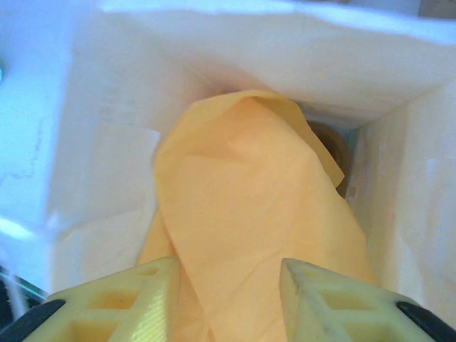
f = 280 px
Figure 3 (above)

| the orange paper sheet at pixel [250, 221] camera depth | 0.153 metres |
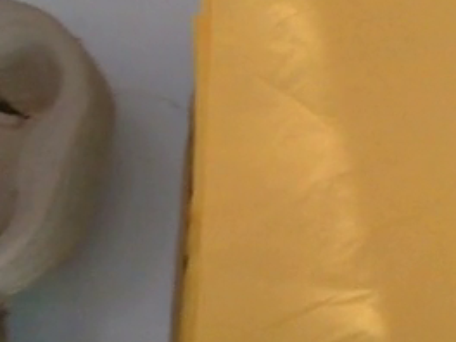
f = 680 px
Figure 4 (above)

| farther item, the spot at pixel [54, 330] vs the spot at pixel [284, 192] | The spot at pixel [54, 330] |
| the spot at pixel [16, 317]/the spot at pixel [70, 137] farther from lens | The spot at pixel [16, 317] |
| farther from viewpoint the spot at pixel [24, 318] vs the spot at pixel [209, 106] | The spot at pixel [24, 318] |
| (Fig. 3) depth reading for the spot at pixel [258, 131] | 0.156 metres |
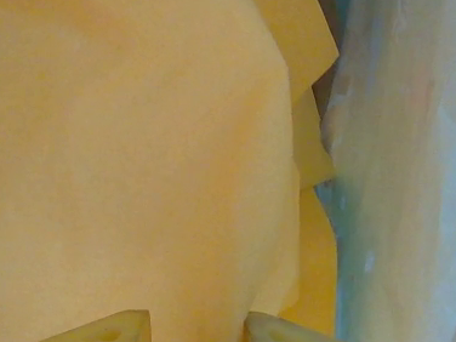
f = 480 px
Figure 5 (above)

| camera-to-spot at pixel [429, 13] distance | 0.140 metres |
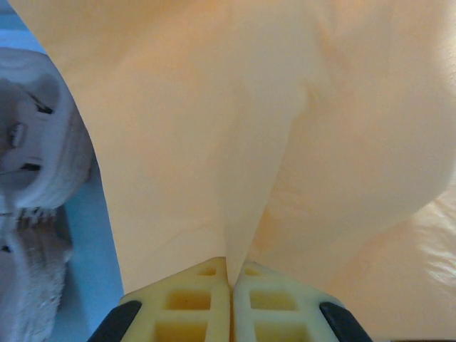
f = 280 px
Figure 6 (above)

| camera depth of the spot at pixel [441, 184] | 0.146 metres |
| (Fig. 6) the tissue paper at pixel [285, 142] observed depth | 0.159 metres |
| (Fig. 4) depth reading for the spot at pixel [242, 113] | 0.244 metres |
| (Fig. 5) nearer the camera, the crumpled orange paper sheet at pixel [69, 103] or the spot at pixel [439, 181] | The spot at pixel [439, 181] |
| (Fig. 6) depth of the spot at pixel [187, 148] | 0.166 metres |
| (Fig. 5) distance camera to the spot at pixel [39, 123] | 0.160 metres |
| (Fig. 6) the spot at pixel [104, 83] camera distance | 0.171 metres |
